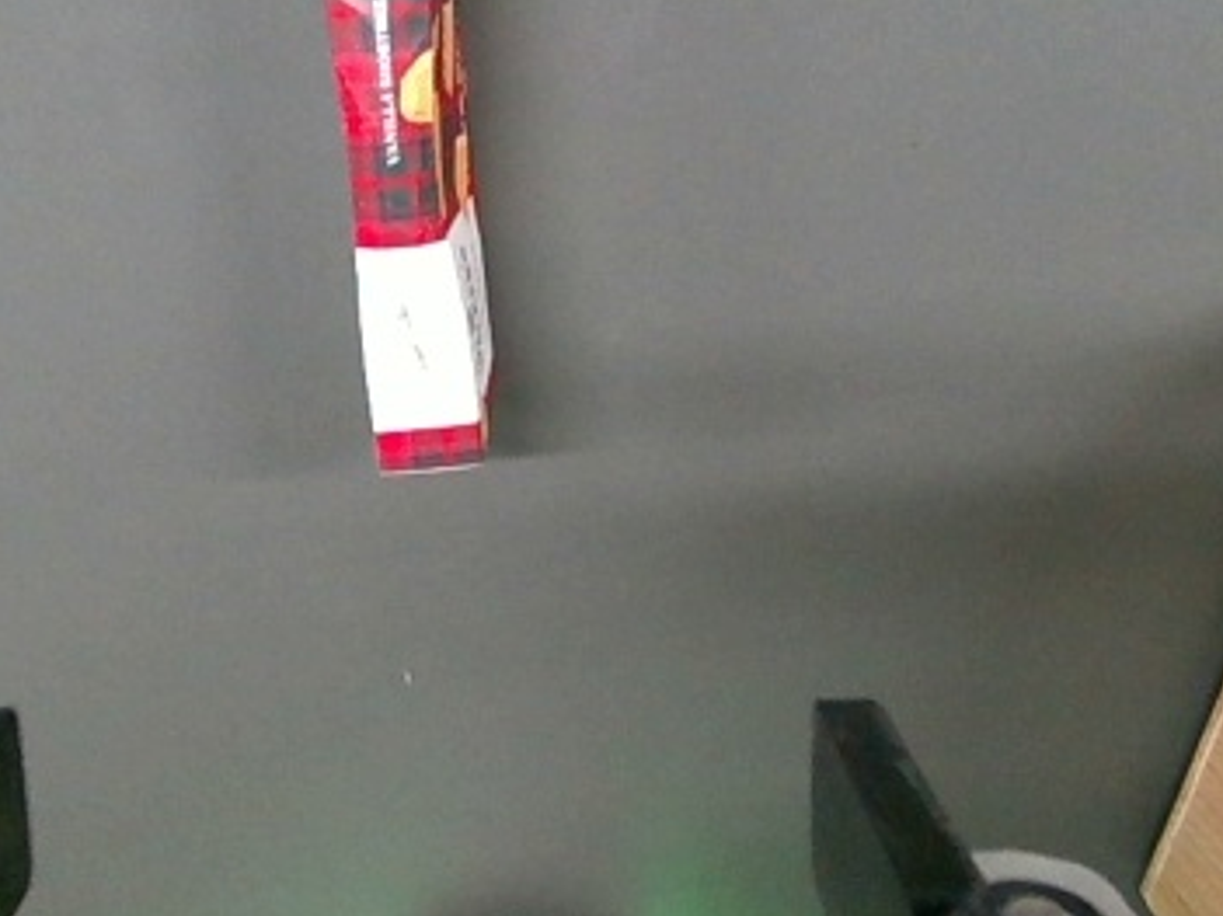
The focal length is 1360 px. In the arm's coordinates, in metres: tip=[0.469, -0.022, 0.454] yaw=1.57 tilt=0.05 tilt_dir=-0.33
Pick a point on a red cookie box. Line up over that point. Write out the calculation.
Red cookie box: pixel (409, 193)
Where the gripper would land: (490, 184)
Offset right in the image: about -0.027 m
Offset up in the image: about 0.012 m
Image right, in the arm's axes = (cos(yaw), sin(yaw)) = (cos(1.57), sin(1.57)) = (0.001, 1.000)
Image up, in the arm's axes = (-sin(yaw), cos(yaw)) = (-1.000, 0.001)
Move = offset right * image right + offset up * image up = -0.027 * (0.001, 1.000) + 0.012 * (-1.000, 0.001) = (-0.012, -0.027) m
Target = tip + move = (0.469, -0.022) + (-0.012, -0.027) = (0.457, -0.049) m
Distance to move = sqrt((-0.012)^2 + (-0.027)^2) = 0.030 m
Lined up before moving (within 0.02 m)? 0.030 >= 0.02, so no
